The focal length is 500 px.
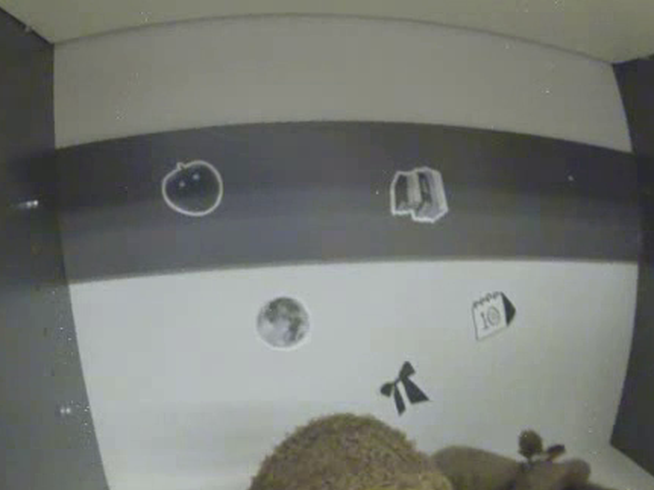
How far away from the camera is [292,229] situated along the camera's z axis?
45.2 centimetres

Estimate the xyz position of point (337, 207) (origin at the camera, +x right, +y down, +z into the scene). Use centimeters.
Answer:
(1.1, -4.1, 46.0)

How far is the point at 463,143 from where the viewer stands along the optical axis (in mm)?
486

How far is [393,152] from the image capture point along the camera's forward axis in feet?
1.545

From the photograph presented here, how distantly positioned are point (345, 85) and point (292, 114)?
0.067m

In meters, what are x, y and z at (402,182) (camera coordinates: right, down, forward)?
(0.075, -0.071, 0.472)

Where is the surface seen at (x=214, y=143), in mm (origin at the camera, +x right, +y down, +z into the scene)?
(-99, -112, 441)

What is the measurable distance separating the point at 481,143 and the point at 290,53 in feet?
0.704

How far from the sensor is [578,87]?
523 mm

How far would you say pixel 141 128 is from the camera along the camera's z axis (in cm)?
42.6

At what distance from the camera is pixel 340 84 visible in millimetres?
471

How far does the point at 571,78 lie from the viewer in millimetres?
522

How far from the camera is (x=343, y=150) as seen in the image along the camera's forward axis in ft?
1.517

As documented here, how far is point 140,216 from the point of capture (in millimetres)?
424
